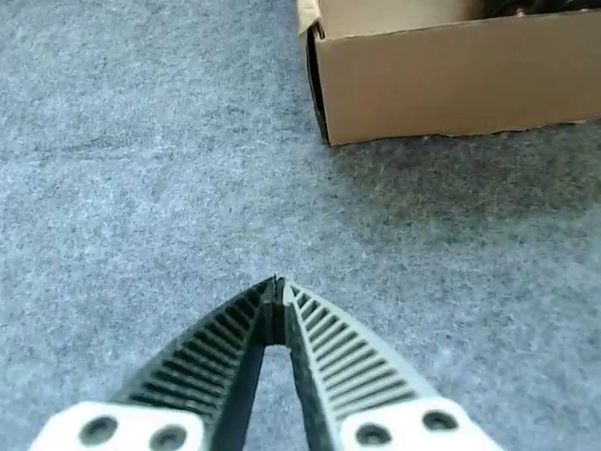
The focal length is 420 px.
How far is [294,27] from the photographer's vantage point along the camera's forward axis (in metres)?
0.196

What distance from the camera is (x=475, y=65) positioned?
128 millimetres

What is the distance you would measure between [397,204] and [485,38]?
6.2 cm

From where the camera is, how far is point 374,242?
0.156 metres

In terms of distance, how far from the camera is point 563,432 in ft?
0.416

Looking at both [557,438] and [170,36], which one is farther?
[170,36]

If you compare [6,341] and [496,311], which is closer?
[496,311]

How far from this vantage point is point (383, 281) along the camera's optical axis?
0.150 m

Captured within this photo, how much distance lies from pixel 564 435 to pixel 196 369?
0.112 meters

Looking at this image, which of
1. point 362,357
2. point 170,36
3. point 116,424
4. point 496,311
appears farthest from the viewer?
point 170,36

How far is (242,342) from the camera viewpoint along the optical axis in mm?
102

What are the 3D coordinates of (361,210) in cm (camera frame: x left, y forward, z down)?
(-2.3, 16.1, -0.5)

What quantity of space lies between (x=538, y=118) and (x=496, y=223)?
0.139 feet

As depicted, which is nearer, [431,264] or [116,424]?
[116,424]

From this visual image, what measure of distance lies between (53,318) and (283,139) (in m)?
0.114

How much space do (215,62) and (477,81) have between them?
0.383 feet

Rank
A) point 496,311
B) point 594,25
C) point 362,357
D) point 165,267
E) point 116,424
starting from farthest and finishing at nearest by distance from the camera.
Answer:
point 165,267, point 496,311, point 594,25, point 362,357, point 116,424

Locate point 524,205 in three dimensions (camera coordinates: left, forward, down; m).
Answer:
(-0.080, 0.152, -0.007)

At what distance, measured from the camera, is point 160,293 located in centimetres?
16.1

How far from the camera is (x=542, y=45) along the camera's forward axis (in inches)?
4.81

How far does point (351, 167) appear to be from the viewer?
0.167m

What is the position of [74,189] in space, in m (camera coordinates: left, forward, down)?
(0.098, 0.184, -0.015)
